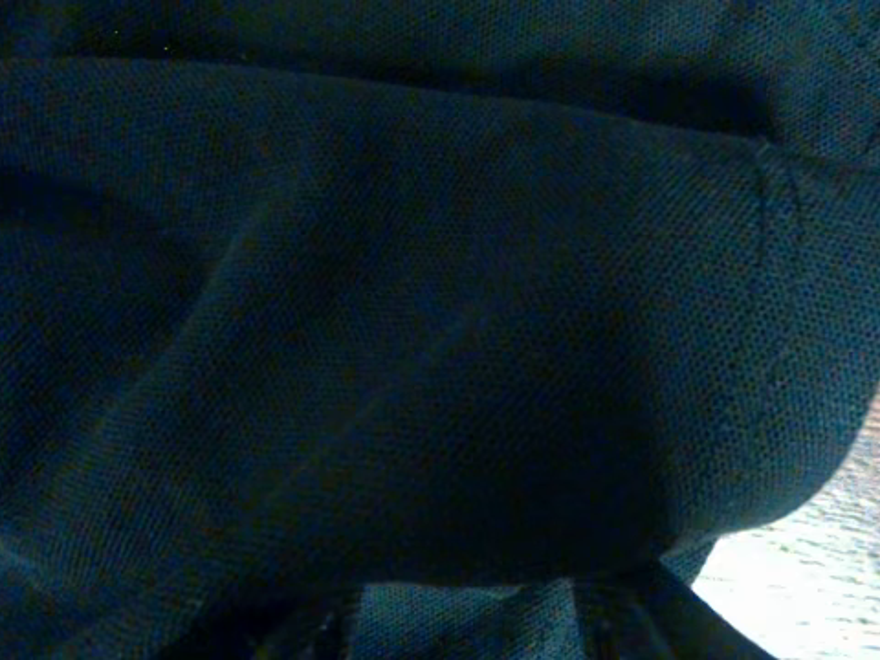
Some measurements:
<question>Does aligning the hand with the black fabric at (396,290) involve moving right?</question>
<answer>no</answer>
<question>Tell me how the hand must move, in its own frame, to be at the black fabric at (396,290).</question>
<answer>left 0.4 inches, up 1.6 inches, forward 0.4 inches</answer>
